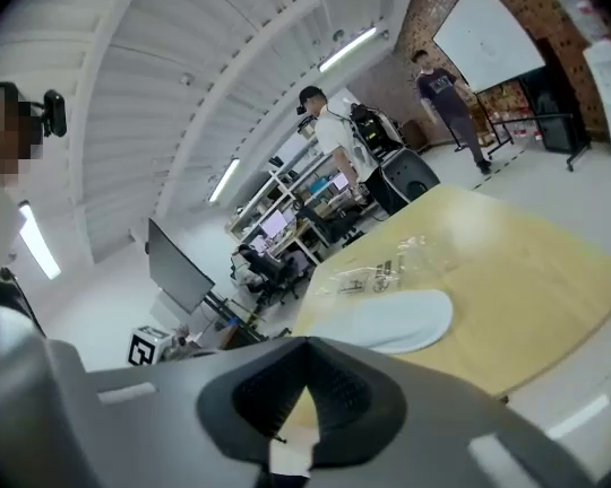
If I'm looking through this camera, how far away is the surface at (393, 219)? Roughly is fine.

approximately 0.6 m

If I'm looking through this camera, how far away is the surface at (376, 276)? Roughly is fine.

approximately 0.4 m

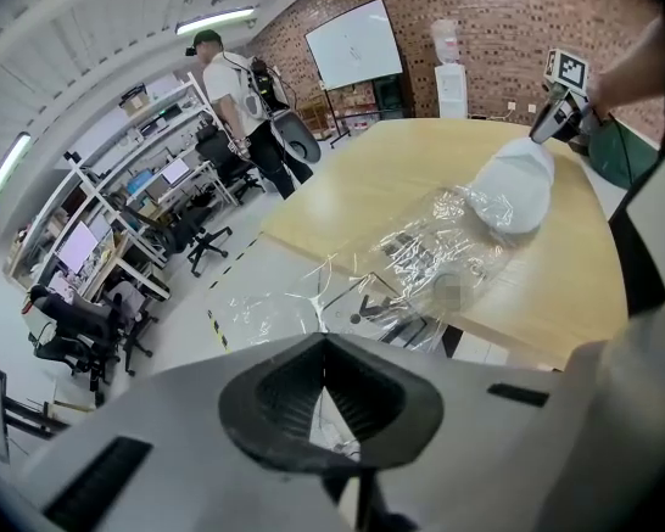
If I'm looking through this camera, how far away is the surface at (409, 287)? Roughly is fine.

approximately 0.2 m

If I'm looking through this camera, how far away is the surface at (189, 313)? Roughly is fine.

approximately 1.4 m

